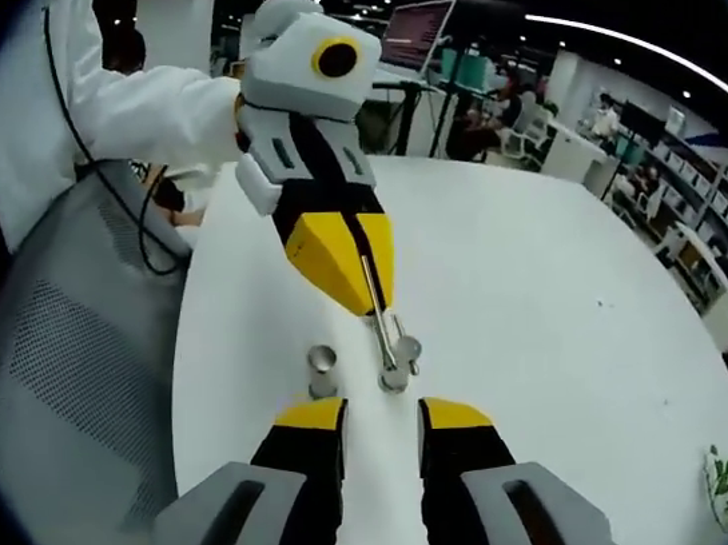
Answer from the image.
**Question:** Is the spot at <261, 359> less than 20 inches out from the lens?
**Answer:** Yes

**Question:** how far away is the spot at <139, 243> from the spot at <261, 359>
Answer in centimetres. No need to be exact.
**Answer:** The distance is about 19 centimetres.

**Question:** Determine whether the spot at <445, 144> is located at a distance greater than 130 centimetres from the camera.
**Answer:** Yes

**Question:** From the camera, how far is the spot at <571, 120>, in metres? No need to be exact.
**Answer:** The spot at <571, 120> sits about 3.63 metres away.

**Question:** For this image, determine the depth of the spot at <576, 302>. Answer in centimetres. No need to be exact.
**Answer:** 35 centimetres.

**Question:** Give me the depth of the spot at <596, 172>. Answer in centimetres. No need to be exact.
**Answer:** Close to 258 centimetres.

